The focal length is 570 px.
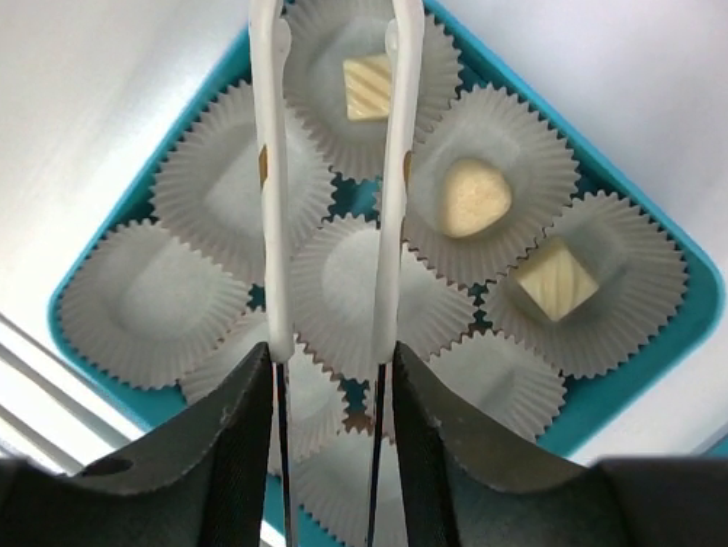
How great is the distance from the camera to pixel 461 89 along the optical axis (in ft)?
0.686

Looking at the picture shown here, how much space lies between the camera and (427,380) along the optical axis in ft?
0.380

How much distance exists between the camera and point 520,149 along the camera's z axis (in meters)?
0.234

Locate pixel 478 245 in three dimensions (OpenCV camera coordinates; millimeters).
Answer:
(46, -12, 233)

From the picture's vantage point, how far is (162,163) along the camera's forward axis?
20.7 centimetres

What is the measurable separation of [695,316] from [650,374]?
0.086ft

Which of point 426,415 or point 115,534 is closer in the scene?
point 115,534

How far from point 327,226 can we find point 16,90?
0.518 ft

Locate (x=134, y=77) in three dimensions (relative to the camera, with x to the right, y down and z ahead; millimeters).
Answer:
(-100, -85, 242)

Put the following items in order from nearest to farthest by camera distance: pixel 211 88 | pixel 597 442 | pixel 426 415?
pixel 426 415 → pixel 211 88 → pixel 597 442

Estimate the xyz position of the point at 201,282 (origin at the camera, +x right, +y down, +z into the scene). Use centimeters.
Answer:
(-7.4, 0.4, 25.6)

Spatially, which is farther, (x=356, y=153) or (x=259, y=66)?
(x=356, y=153)

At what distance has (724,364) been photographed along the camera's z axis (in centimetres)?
25.3

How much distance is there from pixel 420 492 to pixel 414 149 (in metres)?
0.166

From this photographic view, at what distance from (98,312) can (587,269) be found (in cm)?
20.8

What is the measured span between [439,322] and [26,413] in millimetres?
220

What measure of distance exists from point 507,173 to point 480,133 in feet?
0.066

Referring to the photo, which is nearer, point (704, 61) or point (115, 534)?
point (115, 534)

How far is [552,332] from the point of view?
0.790ft

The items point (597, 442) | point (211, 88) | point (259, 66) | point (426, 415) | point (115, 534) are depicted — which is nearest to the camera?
point (115, 534)

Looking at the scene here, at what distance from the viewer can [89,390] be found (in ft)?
0.921

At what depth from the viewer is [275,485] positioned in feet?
0.791

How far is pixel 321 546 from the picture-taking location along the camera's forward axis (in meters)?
0.237
